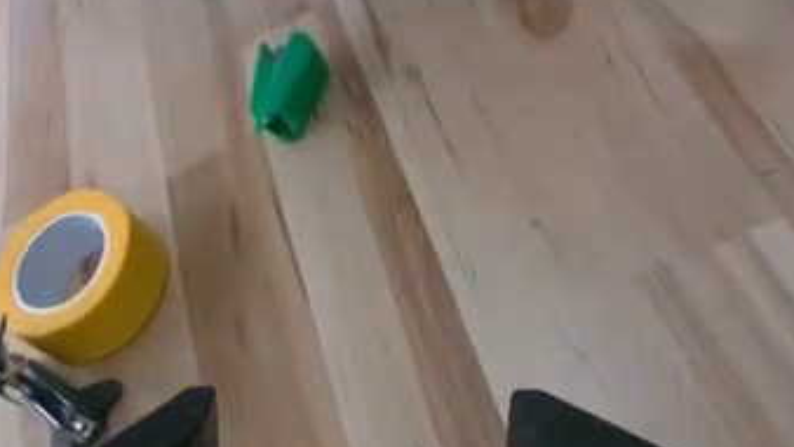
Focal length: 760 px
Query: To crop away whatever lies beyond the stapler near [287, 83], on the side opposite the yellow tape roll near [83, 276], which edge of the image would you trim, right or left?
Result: right
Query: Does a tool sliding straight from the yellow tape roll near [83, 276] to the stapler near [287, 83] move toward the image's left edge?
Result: no
